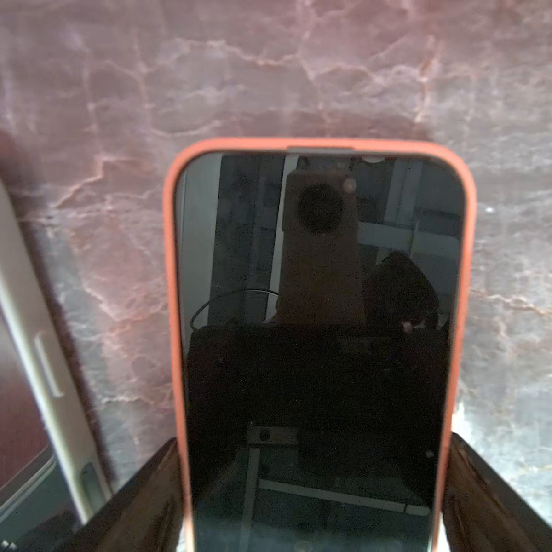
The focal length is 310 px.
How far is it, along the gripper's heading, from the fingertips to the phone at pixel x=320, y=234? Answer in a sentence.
To be level with the phone at pixel x=320, y=234, the gripper must still advance 11 millimeters.
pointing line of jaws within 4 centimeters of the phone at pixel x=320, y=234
nope
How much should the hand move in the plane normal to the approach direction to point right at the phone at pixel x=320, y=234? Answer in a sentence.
To center the phone at pixel x=320, y=234 on the tool axis, the gripper moves 2 millimeters to the right and 61 millimeters up.
